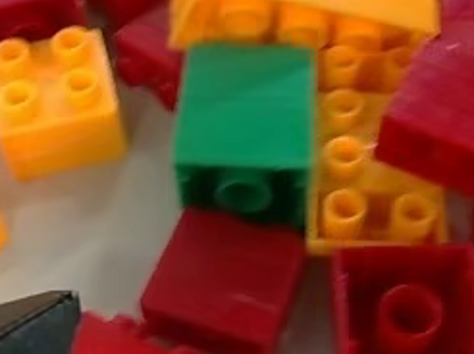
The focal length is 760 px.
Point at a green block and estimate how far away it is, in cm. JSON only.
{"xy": [245, 108], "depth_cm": 16.5}
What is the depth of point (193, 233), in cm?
16.4
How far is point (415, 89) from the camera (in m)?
0.156
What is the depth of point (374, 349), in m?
0.155
